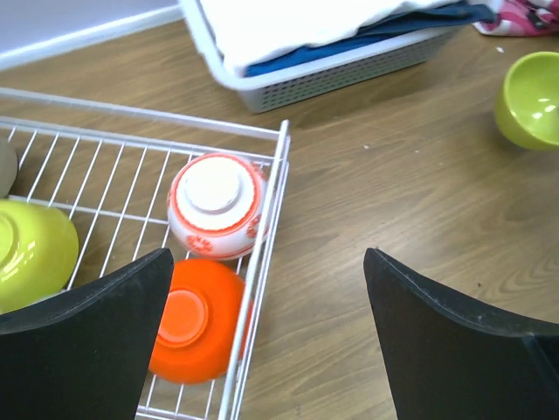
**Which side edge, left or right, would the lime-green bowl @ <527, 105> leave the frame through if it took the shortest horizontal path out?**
right

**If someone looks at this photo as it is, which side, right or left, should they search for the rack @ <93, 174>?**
left

